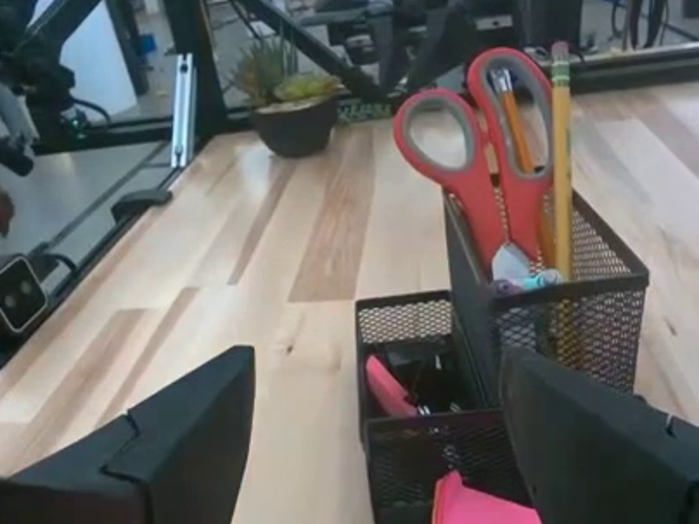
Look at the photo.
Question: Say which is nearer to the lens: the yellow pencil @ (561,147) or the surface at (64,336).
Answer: the yellow pencil @ (561,147)

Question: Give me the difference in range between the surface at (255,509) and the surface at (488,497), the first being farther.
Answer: 41 millimeters

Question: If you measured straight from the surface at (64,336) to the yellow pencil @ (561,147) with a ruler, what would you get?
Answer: 342 millimeters

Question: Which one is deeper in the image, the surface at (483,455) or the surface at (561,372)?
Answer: the surface at (483,455)

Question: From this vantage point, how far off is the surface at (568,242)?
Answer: 240 millimeters

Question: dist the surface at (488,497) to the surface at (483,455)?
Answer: 15 millimeters

